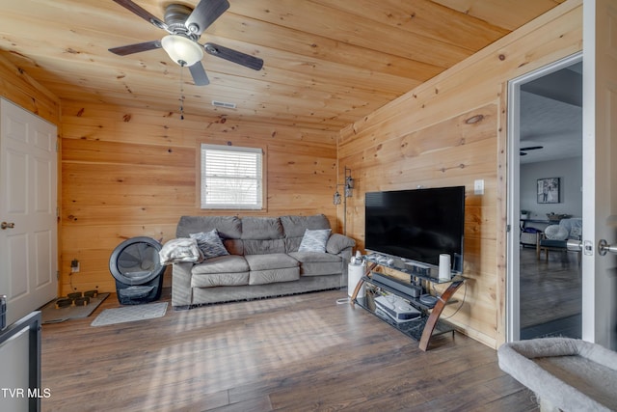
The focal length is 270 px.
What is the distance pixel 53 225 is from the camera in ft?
10.5

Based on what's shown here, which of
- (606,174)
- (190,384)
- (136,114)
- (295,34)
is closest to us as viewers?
(606,174)

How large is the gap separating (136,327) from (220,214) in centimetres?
188

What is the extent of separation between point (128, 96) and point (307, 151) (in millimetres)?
2510

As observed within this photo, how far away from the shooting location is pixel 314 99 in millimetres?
3324

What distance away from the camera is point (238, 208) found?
4.12 meters

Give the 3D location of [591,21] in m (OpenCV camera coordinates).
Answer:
(1.07, -0.70, 1.02)

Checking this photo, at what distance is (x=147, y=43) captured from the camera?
1.82m

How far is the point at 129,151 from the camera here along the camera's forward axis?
3611 millimetres

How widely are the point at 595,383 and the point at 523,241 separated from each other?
764cm

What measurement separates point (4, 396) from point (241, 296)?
2298 mm

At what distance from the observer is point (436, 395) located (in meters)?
1.60

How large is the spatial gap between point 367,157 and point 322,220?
120cm

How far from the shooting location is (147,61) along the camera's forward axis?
2457 millimetres

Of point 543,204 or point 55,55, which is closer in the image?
point 55,55

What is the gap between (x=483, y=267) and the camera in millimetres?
2258

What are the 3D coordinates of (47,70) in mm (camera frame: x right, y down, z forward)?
(-2552, -1321, 2635)

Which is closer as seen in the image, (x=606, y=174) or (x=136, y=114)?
(x=606, y=174)

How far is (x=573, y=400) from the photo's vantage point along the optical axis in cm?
73

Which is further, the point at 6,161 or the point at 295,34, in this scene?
the point at 6,161

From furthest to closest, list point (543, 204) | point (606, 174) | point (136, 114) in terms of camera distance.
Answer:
1. point (543, 204)
2. point (136, 114)
3. point (606, 174)

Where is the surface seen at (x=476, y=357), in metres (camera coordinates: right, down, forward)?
(1.25, 1.13, 2.01)

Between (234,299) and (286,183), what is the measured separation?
1.98 metres
